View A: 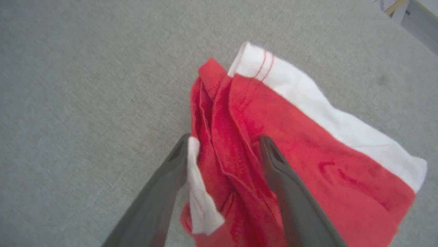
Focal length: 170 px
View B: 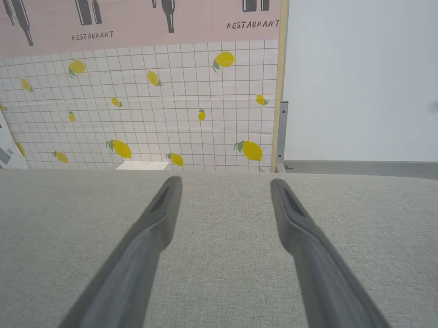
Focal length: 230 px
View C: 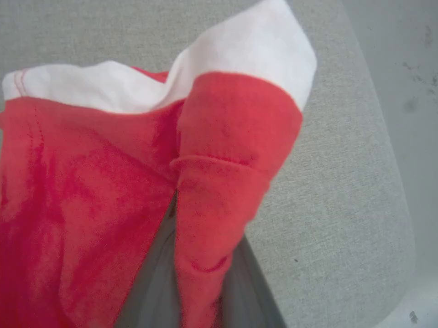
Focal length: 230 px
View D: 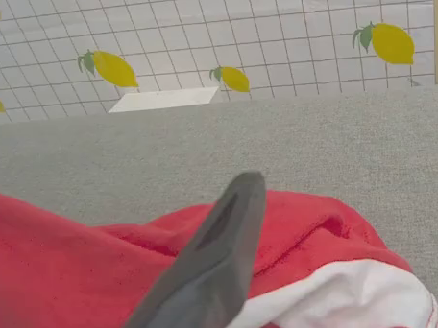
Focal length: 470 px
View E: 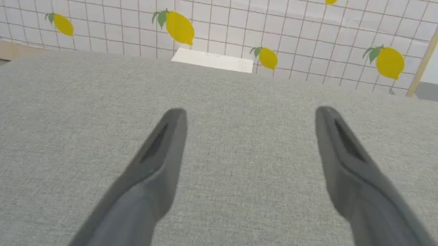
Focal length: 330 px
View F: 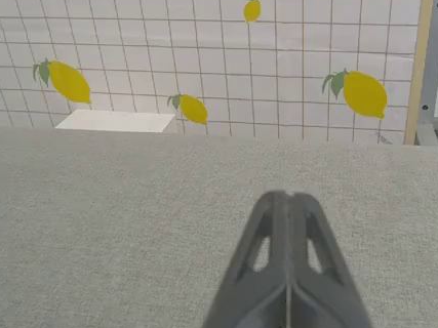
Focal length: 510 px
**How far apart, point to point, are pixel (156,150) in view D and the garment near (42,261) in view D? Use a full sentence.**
The distance separating pixel (156,150) in view D and the garment near (42,261) in view D is roughly 18.8 cm.

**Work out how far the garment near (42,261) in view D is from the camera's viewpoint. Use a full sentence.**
Relative to the camera, the garment near (42,261) in view D sits at a depth of 24.3 cm.

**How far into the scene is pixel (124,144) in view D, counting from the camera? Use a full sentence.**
The depth of pixel (124,144) in view D is 44.8 cm.

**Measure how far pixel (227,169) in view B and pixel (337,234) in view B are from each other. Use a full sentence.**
The actual distance between pixel (227,169) in view B and pixel (337,234) in view B is close to 73.3 cm.

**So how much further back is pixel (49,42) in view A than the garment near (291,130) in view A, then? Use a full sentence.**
Seen from the camera, pixel (49,42) in view A lies further off than the garment near (291,130) in view A by about 2.2 cm.

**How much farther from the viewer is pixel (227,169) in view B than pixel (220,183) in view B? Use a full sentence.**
The range offset of pixel (227,169) in view B beyond pixel (220,183) in view B is 59.0 cm.

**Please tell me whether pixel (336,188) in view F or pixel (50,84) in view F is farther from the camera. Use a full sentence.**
Out of pixel (336,188) in view F and pixel (50,84) in view F, the one further from the camera is pixel (50,84) in view F.

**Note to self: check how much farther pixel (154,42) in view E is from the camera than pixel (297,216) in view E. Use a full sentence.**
Relative to the camera, pixel (154,42) in view E is deeper than pixel (297,216) in view E by 71.3 cm.

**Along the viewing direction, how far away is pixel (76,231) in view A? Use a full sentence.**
Pixel (76,231) in view A lies at roughly 12.9 cm from the camera.

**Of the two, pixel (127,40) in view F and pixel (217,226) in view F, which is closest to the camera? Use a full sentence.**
Of pixel (127,40) in view F and pixel (217,226) in view F, the lower depth value goes to pixel (217,226) in view F.

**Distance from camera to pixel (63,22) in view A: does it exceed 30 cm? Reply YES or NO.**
NO

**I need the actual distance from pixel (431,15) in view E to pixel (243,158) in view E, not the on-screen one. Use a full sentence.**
The 3D distance between pixel (431,15) in view E and pixel (243,158) in view E comes to 78.4 cm.

